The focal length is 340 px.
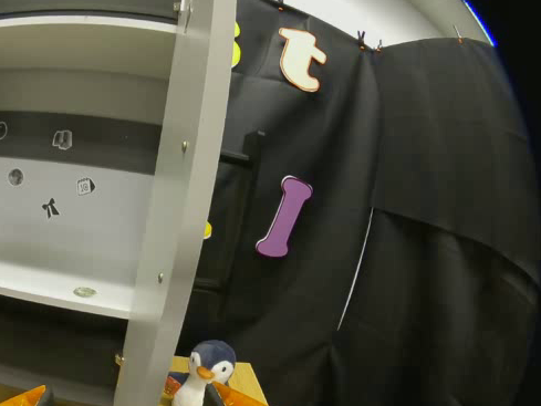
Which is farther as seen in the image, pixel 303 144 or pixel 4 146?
pixel 303 144

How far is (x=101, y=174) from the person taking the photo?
0.689 meters

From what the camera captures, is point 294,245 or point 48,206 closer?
point 48,206

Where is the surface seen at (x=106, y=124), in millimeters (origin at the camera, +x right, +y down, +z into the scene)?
(-343, -216, 676)

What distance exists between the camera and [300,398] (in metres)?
1.206

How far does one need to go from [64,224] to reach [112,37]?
51.7 cm

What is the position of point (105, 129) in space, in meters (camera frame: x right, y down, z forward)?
(-0.348, -0.201, 0.678)

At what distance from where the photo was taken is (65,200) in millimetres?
665

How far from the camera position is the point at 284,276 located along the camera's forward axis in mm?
1103

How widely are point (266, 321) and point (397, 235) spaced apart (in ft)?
1.965

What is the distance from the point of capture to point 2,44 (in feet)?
1.199

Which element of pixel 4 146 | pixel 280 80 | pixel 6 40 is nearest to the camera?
pixel 6 40

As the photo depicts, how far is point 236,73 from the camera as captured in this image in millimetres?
965

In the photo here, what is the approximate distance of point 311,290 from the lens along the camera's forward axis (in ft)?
3.779

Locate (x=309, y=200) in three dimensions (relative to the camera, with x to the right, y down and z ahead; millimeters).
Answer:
(132, -14, 1103)

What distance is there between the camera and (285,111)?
3.411 feet

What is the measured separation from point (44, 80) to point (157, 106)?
0.911 ft

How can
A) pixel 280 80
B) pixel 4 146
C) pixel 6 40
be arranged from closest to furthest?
pixel 6 40, pixel 4 146, pixel 280 80

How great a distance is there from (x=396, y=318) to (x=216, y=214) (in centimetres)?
73.1

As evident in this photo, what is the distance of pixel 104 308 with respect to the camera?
0.432 m

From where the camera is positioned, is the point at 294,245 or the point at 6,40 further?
the point at 294,245

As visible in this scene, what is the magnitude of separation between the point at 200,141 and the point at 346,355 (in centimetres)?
119.1

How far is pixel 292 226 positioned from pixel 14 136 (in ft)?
2.781
